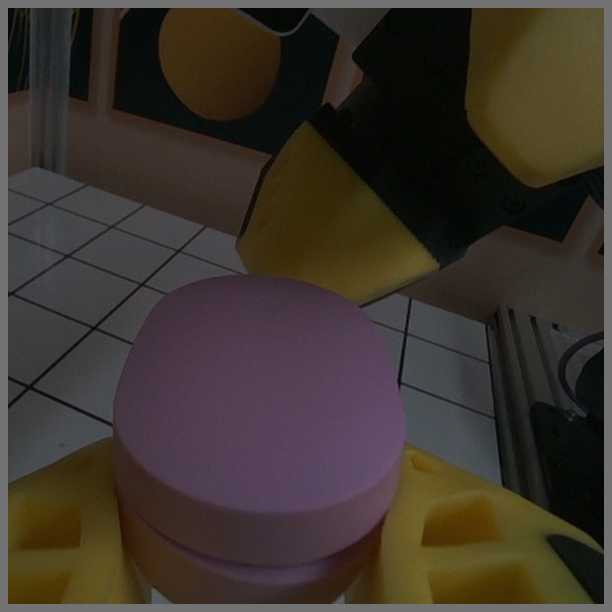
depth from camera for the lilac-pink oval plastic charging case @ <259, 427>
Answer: Roughly 65 millimetres.
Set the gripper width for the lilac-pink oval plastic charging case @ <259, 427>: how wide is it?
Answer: Roughly 36 millimetres.
